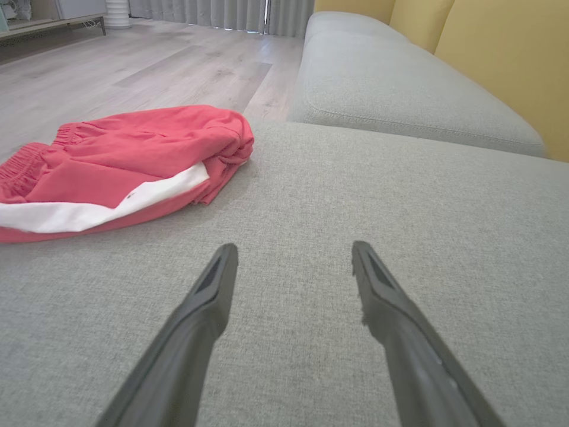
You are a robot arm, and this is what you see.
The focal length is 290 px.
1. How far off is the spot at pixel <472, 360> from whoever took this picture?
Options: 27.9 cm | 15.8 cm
15.8 cm
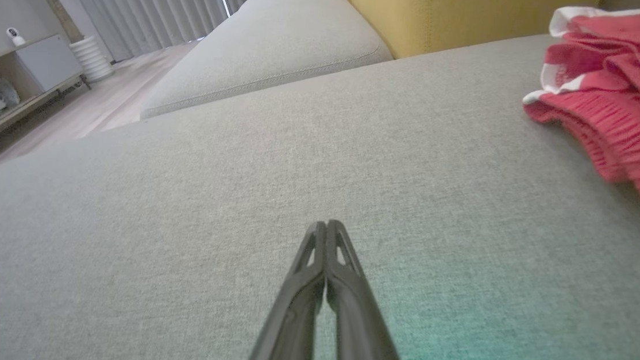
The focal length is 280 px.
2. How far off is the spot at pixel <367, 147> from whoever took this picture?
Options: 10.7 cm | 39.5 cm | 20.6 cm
20.6 cm
